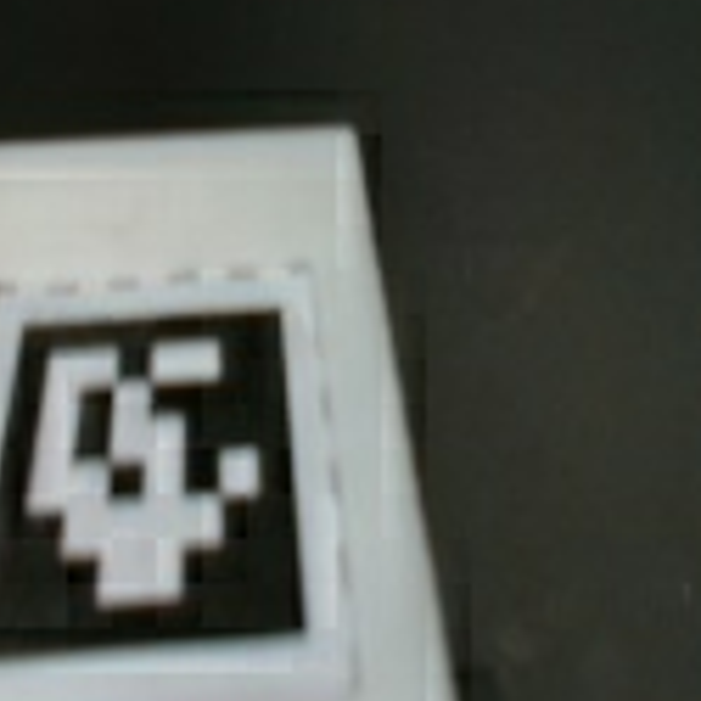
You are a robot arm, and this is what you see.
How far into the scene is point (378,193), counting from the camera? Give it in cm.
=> Its depth is about 13.7 centimetres.
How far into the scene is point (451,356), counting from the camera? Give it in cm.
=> Its depth is about 14.5 centimetres.
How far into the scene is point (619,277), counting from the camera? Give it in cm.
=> Its depth is about 14.2 centimetres.
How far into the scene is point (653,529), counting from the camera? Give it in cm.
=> Its depth is about 15.6 centimetres.
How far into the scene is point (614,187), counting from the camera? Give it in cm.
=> Its depth is about 13.8 centimetres.
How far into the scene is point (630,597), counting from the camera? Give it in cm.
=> Its depth is about 16.0 centimetres.
